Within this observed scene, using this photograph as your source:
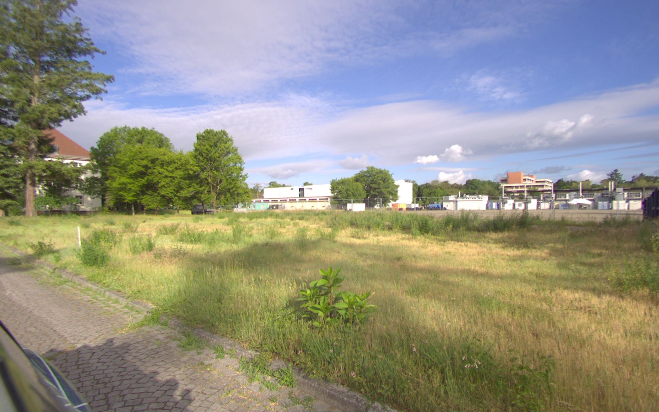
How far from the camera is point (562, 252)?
958 centimetres

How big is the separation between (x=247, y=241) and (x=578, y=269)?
9964 mm

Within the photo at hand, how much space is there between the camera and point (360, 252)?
10.4m

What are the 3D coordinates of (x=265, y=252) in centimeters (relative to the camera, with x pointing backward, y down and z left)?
(-1011, 137, 174)

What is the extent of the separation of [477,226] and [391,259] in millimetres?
6731

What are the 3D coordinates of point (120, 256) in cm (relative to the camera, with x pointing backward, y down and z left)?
(-990, 144, 589)

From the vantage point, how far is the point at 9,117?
39.2 metres

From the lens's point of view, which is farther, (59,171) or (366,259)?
(59,171)

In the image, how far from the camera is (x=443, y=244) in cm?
1270

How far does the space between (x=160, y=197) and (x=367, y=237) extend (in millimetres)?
54652

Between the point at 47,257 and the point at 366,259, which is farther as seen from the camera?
the point at 47,257

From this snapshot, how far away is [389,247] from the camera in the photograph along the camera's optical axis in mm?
11894

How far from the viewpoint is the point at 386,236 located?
1586 cm

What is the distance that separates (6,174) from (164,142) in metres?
34.8

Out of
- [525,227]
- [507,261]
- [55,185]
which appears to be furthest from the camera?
[55,185]

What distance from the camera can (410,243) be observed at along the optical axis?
1260 cm

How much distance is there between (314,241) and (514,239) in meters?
7.52

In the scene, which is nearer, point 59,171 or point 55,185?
point 59,171

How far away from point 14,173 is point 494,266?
5029cm

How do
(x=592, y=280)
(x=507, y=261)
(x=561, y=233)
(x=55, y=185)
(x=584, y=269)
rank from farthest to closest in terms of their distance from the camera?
(x=55, y=185)
(x=561, y=233)
(x=507, y=261)
(x=584, y=269)
(x=592, y=280)

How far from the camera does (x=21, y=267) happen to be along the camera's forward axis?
9606 mm

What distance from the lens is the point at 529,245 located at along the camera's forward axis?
1092 cm

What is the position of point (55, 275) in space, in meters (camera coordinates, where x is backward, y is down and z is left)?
(-8.32, 1.66, 6.53)
